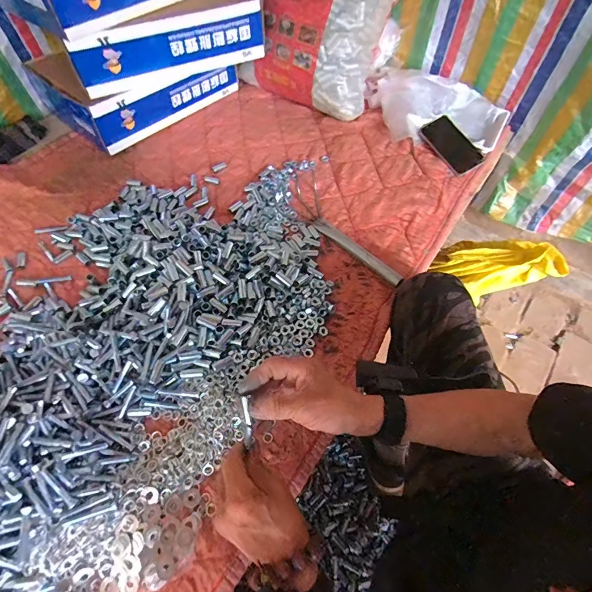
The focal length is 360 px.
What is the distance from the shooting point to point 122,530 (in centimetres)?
43.9

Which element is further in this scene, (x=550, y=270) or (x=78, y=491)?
(x=550, y=270)

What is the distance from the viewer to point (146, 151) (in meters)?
0.819

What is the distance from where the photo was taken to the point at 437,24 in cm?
78.7

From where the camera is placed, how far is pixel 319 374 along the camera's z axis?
16.01 inches

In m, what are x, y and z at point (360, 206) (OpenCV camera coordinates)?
(0.135, -0.188, 0.748)

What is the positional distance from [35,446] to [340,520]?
2.059ft

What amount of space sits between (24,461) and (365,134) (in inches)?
33.31

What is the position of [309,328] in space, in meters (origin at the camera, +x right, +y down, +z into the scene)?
(0.023, 0.055, 0.602)

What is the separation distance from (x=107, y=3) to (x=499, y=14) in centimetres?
74.2

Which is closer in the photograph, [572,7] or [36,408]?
[36,408]

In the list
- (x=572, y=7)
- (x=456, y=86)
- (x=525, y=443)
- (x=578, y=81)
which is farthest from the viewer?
(x=456, y=86)

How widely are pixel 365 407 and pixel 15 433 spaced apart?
1.418 ft

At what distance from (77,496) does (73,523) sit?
2.9cm

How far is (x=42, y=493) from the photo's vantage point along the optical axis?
1.388ft

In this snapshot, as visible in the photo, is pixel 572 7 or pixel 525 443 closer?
pixel 525 443

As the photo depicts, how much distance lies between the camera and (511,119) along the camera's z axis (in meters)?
0.852

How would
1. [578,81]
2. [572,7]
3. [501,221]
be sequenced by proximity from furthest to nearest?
[501,221] > [578,81] > [572,7]

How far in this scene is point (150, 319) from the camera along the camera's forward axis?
21.75 inches

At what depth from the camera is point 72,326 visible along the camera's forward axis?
56.4 cm

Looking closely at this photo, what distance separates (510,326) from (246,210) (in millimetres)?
913

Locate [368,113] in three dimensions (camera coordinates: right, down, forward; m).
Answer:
(0.173, -0.438, 0.858)

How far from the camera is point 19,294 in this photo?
2.004 feet
